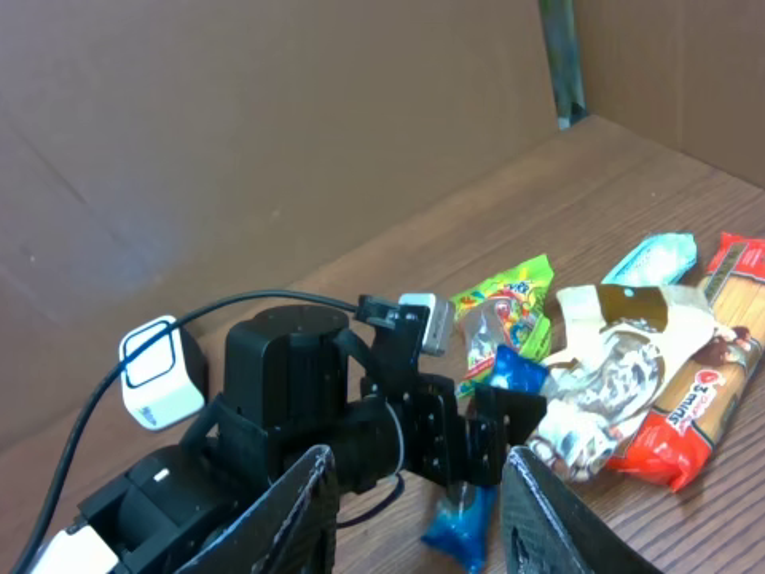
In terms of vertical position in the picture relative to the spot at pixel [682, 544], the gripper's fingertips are further up.
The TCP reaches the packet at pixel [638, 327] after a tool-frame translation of 8.2 inches right, 6.7 inches down and 14.1 inches forward.
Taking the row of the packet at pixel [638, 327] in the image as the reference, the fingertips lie below it.
